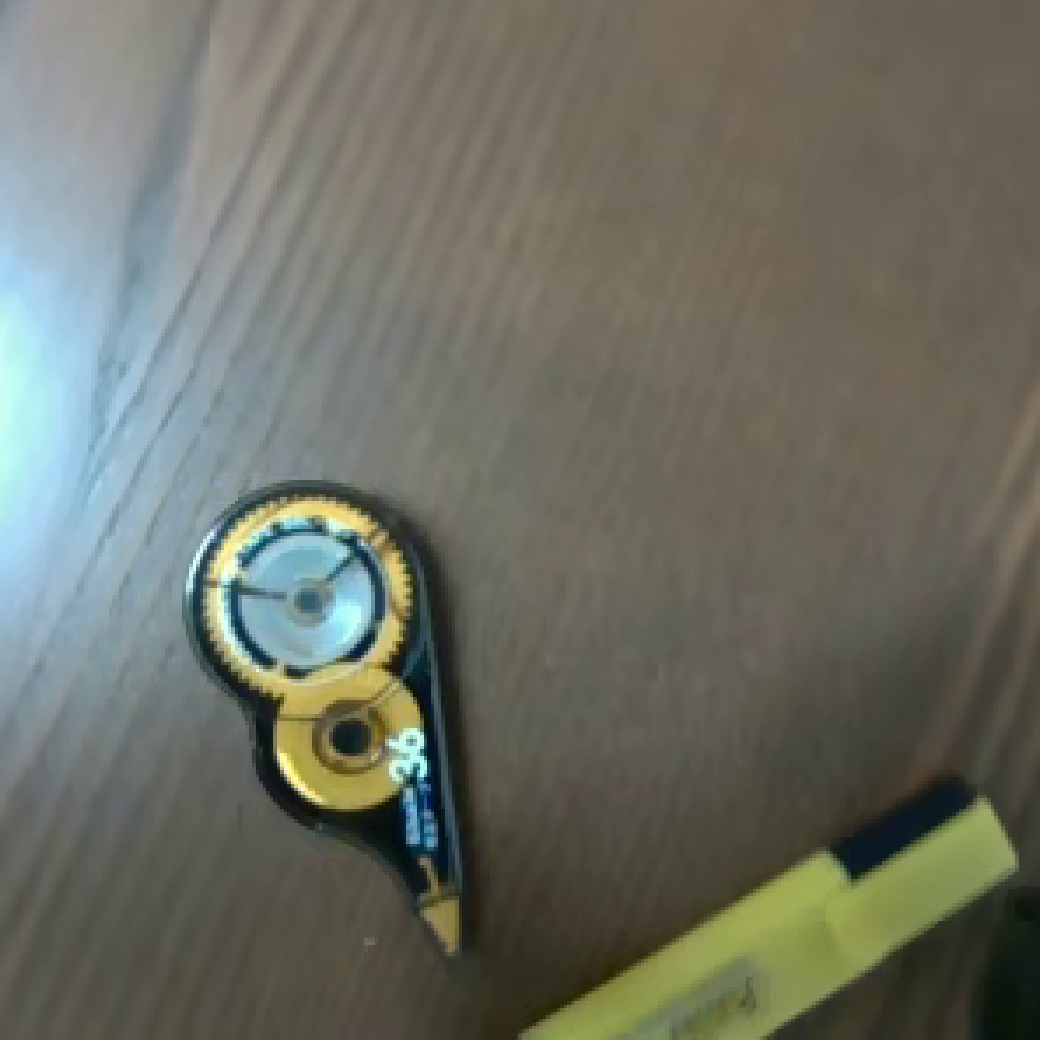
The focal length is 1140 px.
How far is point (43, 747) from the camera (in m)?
0.226
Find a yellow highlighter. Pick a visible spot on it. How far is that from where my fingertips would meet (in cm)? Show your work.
Where the fingertips would meet: at (432, 947), depth ≈ 9.5 cm
Yellow highlighter: at (779, 950), depth ≈ 23.0 cm
Forward = object depth − fingertip depth = 23.0 − 9.5 = 13.5 cm
Right of the fingertips ≈ 6.9 cm
Down from the fingertips ≈ 4.9 cm
Total distance = √(forward² + right² + down²) = √(13.5² + 6.9² + 4.9²) = 15.9 cm
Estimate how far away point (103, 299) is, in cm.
22.7
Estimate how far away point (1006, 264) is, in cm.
24.8
